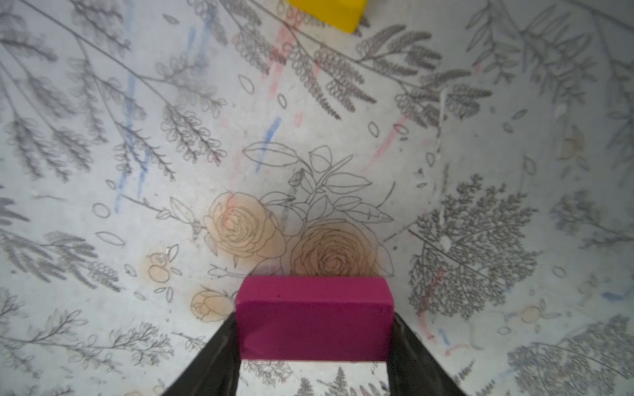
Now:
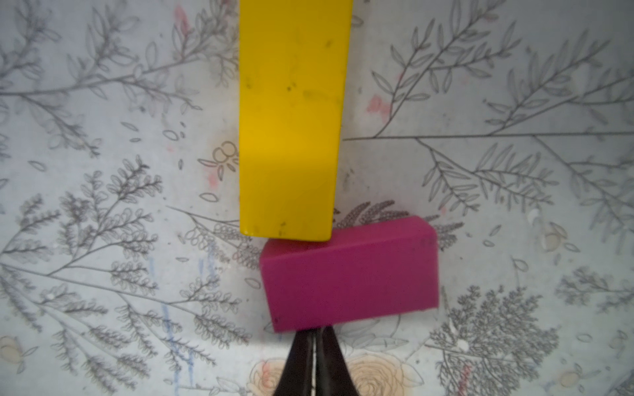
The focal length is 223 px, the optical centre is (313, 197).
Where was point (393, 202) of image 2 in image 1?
[430, 36]
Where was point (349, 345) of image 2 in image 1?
[331, 204]
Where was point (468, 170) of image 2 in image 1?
[517, 27]
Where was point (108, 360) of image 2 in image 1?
[42, 130]
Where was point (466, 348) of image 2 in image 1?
[447, 248]
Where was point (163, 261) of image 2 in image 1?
[147, 13]
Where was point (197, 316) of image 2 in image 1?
[169, 105]
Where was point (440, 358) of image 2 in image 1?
[418, 251]
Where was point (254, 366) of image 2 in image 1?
[218, 196]
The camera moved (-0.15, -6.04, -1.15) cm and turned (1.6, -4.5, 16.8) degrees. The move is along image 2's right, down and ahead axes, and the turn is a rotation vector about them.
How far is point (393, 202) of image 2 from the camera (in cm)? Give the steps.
In image 1: (430, 36)
Lens distortion: small, but non-square pixels can throw off triangulation
Depth by eye ≈ 8.5 cm
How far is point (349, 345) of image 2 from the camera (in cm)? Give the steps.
In image 1: (331, 204)
Lens distortion: small, but non-square pixels can throw off triangulation
Depth by eye ≈ 10.0 cm
